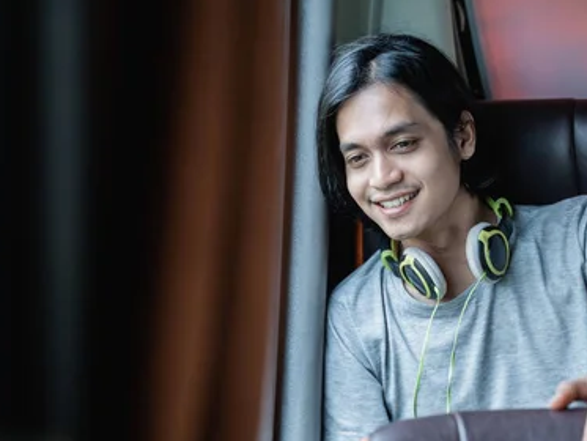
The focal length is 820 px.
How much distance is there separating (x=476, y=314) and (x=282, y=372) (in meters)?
0.33

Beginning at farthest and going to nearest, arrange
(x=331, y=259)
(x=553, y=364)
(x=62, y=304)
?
(x=331, y=259) > (x=553, y=364) > (x=62, y=304)

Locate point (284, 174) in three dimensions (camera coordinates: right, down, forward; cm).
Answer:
(-1, -7, 125)

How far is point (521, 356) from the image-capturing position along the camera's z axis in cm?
132

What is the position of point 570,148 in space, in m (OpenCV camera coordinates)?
(0.51, -0.13, 1.52)

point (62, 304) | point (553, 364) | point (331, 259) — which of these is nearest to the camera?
point (62, 304)

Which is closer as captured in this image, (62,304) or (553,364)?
(62,304)

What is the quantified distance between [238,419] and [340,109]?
58cm

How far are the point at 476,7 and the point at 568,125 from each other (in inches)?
23.8

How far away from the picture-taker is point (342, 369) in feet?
4.52

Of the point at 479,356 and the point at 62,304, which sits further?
the point at 479,356

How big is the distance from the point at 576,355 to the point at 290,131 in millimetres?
595

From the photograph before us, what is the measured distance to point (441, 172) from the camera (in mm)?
1364

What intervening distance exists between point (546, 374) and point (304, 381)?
392 millimetres

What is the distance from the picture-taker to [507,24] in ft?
6.60

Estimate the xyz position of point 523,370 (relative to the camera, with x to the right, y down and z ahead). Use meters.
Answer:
(0.37, 0.24, 1.31)

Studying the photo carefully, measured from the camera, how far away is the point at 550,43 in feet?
6.54

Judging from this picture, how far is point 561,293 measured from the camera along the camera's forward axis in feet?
4.43

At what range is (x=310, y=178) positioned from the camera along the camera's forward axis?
141 cm

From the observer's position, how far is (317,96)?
4.67ft

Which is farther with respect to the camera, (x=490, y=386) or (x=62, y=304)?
(x=490, y=386)

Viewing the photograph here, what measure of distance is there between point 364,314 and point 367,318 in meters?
0.01

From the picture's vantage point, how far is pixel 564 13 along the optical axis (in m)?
1.98
